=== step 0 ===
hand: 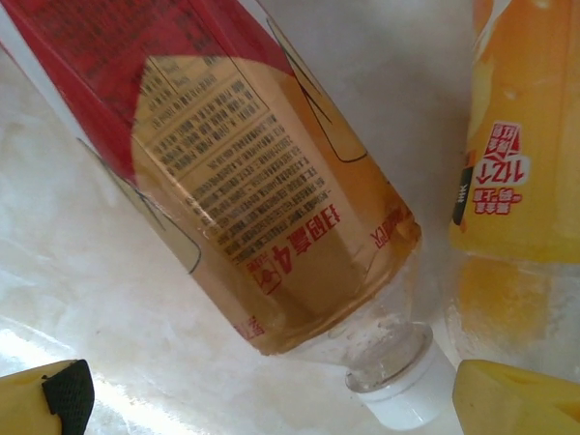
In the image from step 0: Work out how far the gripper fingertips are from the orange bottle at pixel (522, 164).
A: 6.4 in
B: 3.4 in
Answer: B
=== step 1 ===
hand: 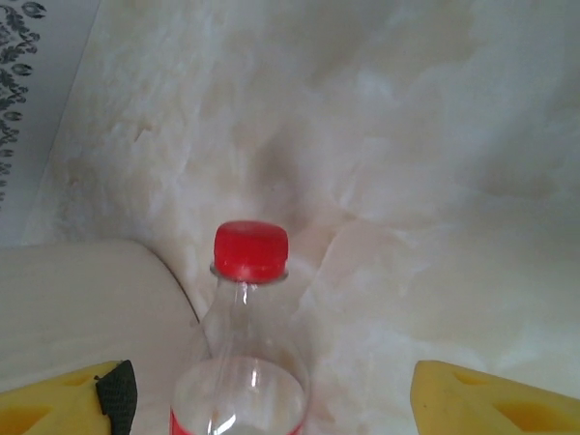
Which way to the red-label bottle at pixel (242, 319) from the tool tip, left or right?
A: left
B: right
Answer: A
